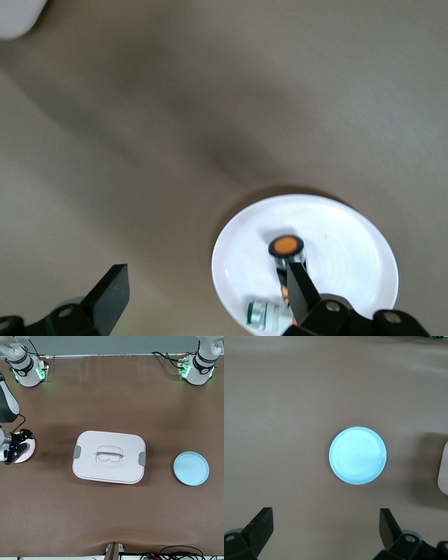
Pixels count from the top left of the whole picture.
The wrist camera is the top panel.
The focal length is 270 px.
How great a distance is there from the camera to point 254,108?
0.26 m

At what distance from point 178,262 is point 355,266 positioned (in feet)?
0.65

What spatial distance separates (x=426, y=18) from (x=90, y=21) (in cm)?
30.4

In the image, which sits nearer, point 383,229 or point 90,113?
point 383,229

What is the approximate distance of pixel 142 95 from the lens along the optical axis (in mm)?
282

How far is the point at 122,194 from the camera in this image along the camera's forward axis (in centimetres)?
31.9

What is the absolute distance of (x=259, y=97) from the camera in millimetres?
256

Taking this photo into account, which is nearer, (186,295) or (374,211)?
(374,211)

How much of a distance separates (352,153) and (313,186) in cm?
4.7

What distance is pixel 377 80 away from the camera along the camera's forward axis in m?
0.23

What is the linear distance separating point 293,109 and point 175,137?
0.402 feet

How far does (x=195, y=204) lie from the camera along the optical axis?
0.987 feet

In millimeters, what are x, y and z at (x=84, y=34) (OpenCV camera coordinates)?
(-146, -140, 279)

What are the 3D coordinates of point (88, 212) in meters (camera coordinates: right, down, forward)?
(-0.172, 0.054, 0.338)

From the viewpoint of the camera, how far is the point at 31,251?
14.93 inches

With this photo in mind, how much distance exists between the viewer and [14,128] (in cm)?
33.0

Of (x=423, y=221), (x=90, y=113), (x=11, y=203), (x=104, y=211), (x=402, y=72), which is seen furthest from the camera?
(x=11, y=203)
